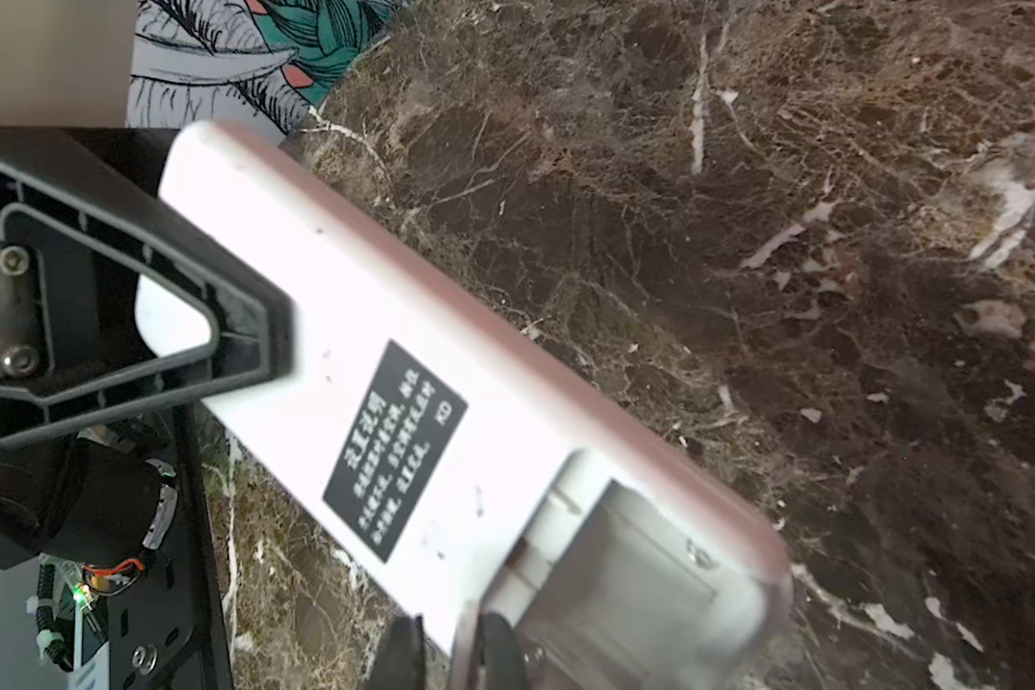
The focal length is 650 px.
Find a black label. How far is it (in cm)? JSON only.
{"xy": [411, 410], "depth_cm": 10.9}
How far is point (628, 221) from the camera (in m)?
0.309
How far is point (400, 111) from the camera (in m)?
0.490
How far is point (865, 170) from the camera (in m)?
0.249
